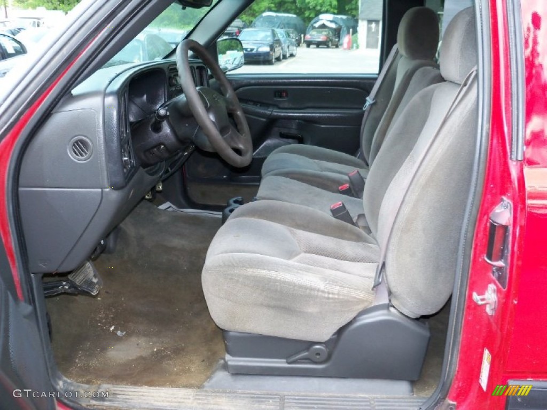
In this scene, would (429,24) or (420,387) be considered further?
(429,24)

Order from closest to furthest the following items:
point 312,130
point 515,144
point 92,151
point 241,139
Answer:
point 515,144
point 92,151
point 241,139
point 312,130

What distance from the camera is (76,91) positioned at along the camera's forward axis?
1511 millimetres

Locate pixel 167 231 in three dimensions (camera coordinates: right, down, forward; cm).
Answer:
(-53, 13, 270)

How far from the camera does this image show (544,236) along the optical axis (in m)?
1.10

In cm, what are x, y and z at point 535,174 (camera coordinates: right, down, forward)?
(54, -6, 111)

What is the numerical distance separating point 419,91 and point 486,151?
96cm

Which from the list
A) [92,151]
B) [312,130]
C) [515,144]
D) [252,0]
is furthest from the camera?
[312,130]

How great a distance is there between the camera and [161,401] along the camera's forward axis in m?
1.51

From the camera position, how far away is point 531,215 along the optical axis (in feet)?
3.61

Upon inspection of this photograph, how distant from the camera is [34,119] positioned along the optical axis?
1299 mm

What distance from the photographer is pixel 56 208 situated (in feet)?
4.86

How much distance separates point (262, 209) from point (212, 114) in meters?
0.37

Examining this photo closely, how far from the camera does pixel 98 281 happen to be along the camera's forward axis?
6.77 feet

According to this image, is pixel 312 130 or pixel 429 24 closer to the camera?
pixel 429 24

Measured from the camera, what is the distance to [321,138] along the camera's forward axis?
3330 millimetres

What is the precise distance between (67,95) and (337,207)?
102 cm

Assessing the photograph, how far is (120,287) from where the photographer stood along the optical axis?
7.57 ft

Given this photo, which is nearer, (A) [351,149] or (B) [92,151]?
(B) [92,151]

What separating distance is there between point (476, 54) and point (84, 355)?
1569 mm

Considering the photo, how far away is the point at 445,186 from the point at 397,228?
0.52 feet

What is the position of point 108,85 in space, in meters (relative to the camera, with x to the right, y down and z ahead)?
(-0.49, -0.36, 1.60)

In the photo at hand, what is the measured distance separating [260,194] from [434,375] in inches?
37.4
